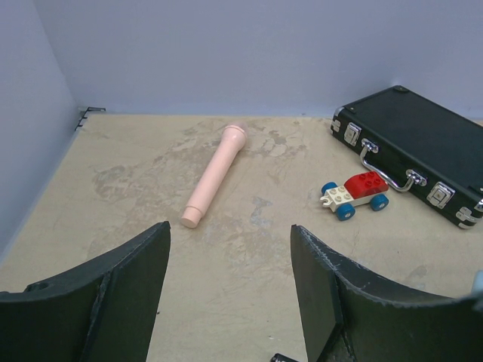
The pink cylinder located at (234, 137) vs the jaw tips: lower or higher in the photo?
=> higher
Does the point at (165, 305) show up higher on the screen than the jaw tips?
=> no
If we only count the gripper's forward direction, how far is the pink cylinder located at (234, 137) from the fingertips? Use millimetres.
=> 331 mm
